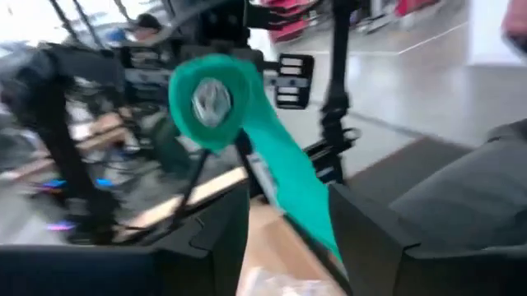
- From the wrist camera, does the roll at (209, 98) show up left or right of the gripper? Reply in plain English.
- Relative to the end effector, the roll at (209, 98) falls on the left.
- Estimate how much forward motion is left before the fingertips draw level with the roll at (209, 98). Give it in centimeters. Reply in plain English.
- Only counting the approach direction, the roll at (209, 98) is forward of the fingertip plane by 1.7 centimeters.
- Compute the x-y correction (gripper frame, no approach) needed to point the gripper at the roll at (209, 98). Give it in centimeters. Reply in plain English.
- To line the gripper up with the roll at (209, 98) in its own frame, it should move 3.4 centimeters left and 3.7 centimeters up.
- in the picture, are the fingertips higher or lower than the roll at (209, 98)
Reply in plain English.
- The fingertips are lower in the picture.
